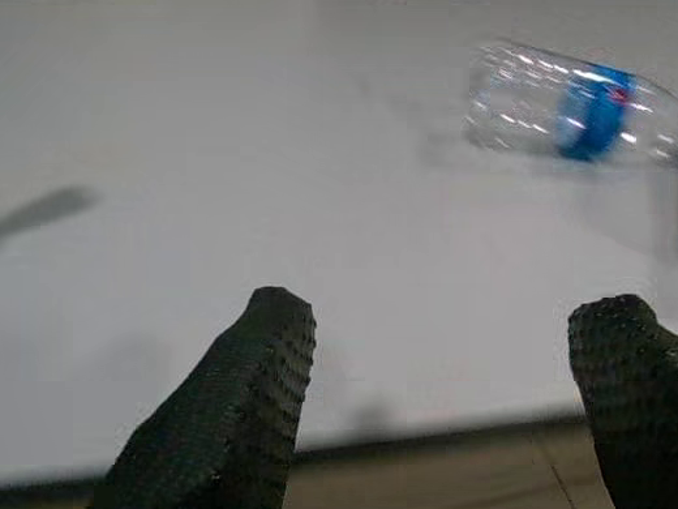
Query: If you set the blue label next to the plastic bottle on a table, which would be smaller?
Result: the blue label
Query: Hey, the place where the blue label @ (593, 103) is: how would the plastic bottle @ (539, 101) have to move to get there, in the camera's left/right, up/down and forward/back?
Result: right by 0.028 m, down by 0.004 m, back by 0.009 m
